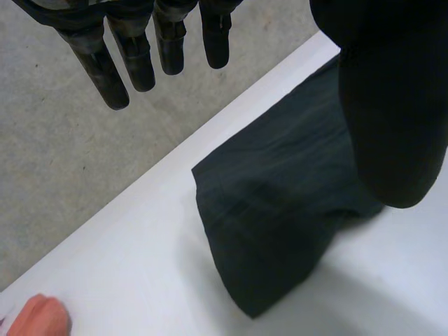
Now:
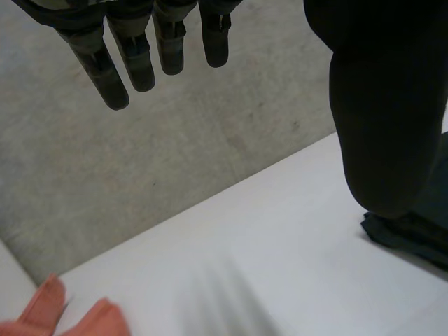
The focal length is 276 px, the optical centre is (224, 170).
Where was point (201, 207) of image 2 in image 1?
[142, 180]
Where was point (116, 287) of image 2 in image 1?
[58, 281]
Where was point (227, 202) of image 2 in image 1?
[167, 167]
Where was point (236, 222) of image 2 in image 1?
[176, 181]
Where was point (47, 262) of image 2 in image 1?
out of view
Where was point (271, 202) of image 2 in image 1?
[207, 152]
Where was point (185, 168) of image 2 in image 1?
[114, 143]
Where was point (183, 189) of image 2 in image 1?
[119, 166]
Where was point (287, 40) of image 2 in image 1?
out of view
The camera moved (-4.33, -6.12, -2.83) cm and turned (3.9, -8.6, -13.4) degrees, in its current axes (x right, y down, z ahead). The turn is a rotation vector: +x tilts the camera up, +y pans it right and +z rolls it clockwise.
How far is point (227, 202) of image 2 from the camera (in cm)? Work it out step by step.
In image 1: (167, 167)
Lens distortion: small
With the camera's turn undone = (167, 167) rotated by (-3.9, 8.6, 13.4) degrees = (209, 177)
Parallax in y = 177 - 202 = -25 px
Pixels from centre = 177 - 170 = 7 px
Depth = (focal length * move down - pixels from centre * move ahead) / parallax = (276 * (-6.12) - 7 * (-2.83)) / (-25) = (-1689.12 - (-19.81)) / (-25) = -1669.31 / (-25) = 66.8 cm
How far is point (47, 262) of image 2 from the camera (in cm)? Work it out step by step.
In image 1: out of view, so can't triangulate
Estimated depth: about 66.2 cm
